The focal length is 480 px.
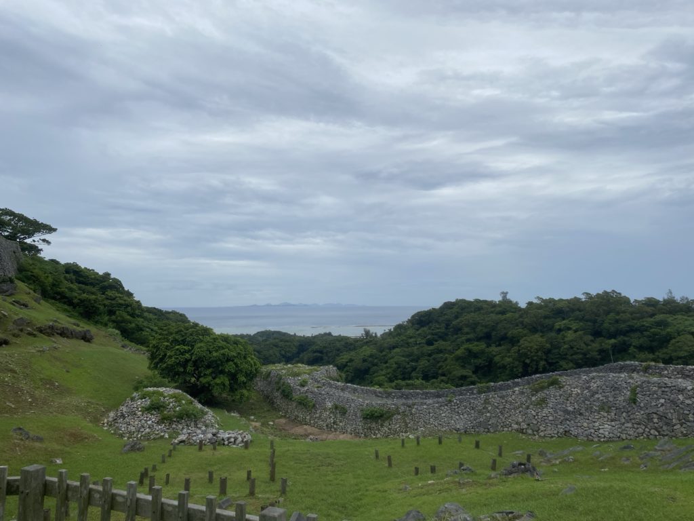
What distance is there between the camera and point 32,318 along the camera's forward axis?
36188 mm

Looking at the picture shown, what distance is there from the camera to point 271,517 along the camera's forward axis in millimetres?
5812

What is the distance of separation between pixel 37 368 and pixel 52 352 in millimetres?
3420

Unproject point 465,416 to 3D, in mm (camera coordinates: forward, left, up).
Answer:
(28703, -7104, -9330)

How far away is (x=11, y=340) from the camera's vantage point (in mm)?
30281

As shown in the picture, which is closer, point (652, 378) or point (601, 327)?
point (652, 378)

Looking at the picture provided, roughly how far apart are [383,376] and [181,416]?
29719 mm

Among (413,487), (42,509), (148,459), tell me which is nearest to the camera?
(42,509)

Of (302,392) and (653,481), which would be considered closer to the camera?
(653,481)

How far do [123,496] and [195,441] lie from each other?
60.2ft

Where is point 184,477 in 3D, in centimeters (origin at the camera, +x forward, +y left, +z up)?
(1859, 631, -838)

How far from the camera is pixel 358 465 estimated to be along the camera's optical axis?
20250mm

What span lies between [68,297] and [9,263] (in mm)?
7094

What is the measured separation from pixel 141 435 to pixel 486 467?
55.0 feet

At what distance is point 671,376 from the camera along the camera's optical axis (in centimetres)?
2559

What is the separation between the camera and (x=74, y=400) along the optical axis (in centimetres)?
2650

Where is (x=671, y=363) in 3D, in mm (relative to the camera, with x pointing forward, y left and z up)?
(36156, -24397, -7725)

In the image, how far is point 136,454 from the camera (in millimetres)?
21469

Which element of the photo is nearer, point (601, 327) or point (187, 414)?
point (187, 414)

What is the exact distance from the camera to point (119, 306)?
56188 mm

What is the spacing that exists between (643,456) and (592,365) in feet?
85.8

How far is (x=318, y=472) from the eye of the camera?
19016 millimetres

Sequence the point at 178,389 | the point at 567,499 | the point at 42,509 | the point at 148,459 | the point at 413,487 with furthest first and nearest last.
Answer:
the point at 178,389 → the point at 148,459 → the point at 413,487 → the point at 567,499 → the point at 42,509
